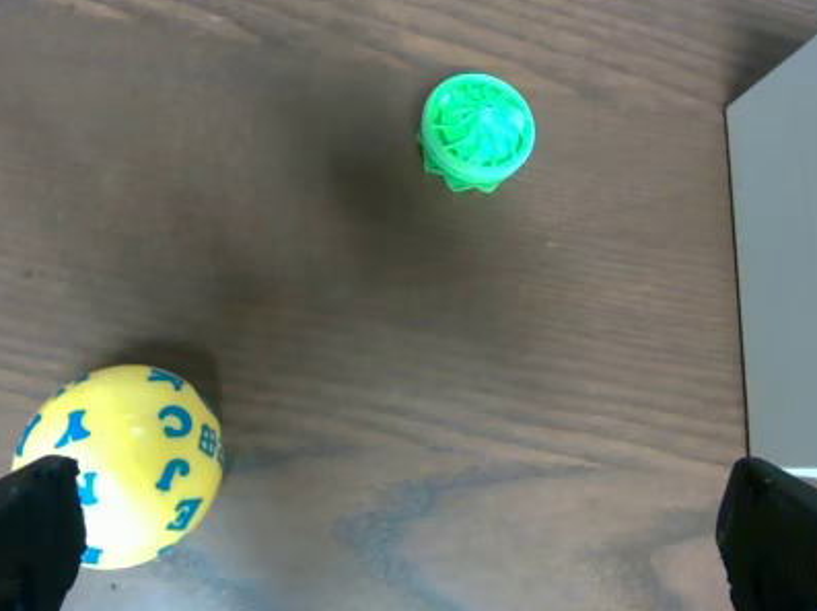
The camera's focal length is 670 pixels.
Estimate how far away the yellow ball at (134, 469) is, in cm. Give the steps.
Physical size ≈ 6.0 cm
Edges: (71, 383), (182, 534)
Size in pixels = sqrt((182 - 71)^2 + (534 - 383)^2) = 187 px
Depth = focal length * physical size / size in pixels = 670 * 6.0 / 187 = 21.5 cm
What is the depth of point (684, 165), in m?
0.339
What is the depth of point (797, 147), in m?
0.295
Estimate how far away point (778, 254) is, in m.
0.298
